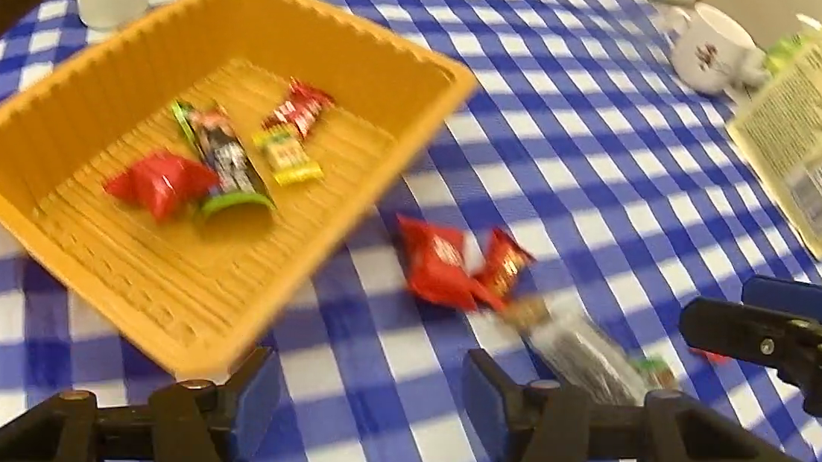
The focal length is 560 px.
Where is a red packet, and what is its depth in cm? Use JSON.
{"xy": [437, 275], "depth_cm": 29.9}
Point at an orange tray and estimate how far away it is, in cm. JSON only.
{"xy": [193, 288], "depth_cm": 29.3}
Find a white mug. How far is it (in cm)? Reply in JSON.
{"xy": [711, 46], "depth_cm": 51.2}
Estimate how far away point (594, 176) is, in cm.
41.9
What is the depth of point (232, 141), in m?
0.34
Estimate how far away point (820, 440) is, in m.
0.29
